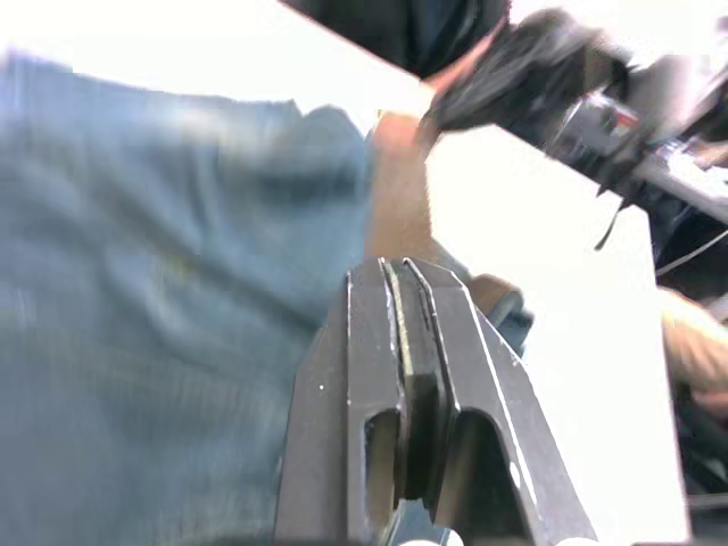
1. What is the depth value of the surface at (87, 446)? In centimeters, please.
20.8
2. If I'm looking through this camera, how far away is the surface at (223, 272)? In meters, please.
0.303
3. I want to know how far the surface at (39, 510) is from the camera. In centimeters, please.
18.6
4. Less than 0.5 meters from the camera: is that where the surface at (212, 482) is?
Yep.
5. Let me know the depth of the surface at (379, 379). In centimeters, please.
6.0
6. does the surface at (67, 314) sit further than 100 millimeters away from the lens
Yep.
